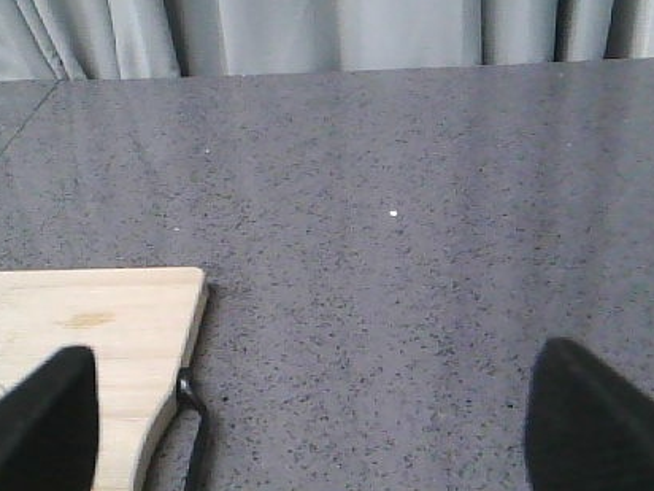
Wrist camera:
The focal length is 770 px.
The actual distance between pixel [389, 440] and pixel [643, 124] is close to 0.378 m.
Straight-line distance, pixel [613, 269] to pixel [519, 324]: 0.080 m.
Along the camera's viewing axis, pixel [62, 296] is 0.471 m out.
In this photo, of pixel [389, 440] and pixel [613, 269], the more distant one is pixel [613, 269].
